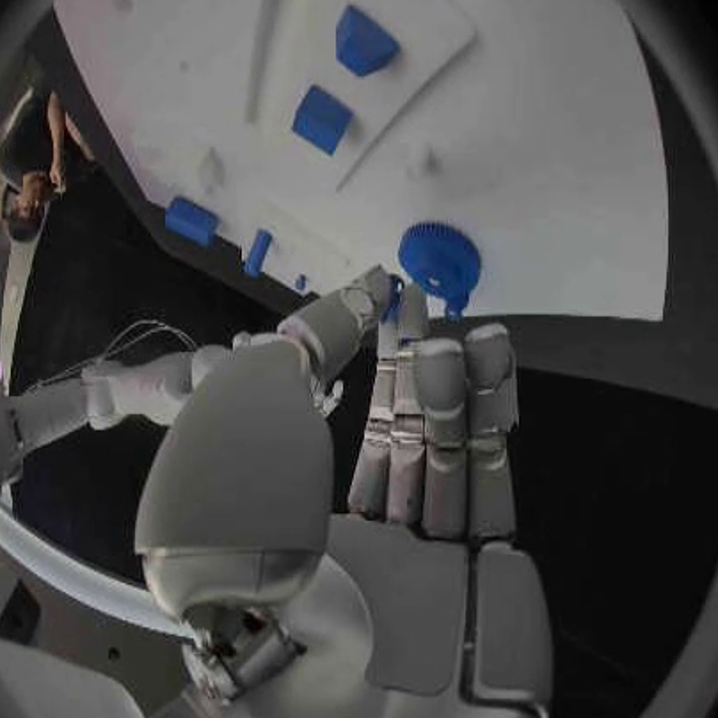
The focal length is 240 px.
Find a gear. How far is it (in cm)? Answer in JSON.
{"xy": [438, 263], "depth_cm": 14.4}
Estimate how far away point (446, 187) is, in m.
0.107
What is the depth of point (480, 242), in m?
0.130
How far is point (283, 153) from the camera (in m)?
0.125
